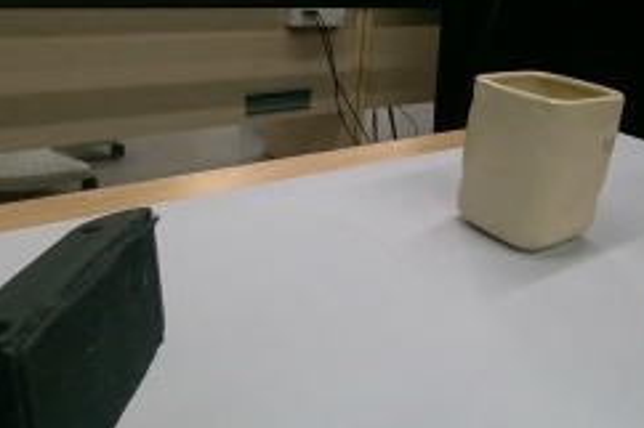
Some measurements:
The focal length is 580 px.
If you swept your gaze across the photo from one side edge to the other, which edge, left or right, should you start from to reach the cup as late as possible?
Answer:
left
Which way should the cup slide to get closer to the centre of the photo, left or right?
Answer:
left
